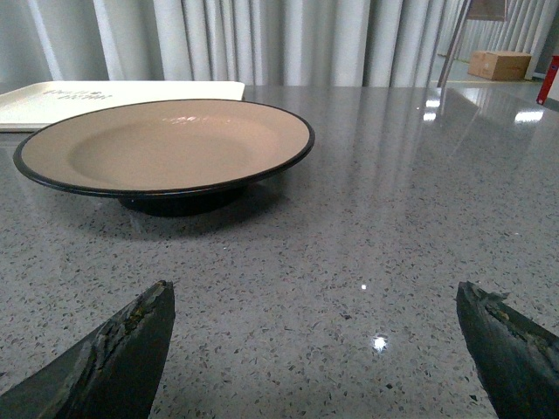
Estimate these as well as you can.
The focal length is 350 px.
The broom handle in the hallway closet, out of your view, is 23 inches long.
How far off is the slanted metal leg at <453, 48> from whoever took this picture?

approximately 29.4 inches

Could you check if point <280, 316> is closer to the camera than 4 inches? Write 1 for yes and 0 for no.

0

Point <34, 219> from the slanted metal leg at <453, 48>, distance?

approximately 32.5 inches

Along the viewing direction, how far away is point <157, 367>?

approximately 3.5 inches

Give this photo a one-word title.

Dish

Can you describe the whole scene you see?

A wide, shallow tan dish with a dark rim sits on a speckled grey surface, with a flat cream-coloured item behind it. Pale curtains hang in the background, and a brown box is visible at the upper right. Two dark gripper fingers reach in from the bottom corners.

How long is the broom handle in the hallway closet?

23 inches

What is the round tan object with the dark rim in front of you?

It looks like a shallow bowl or plate on a dark base.

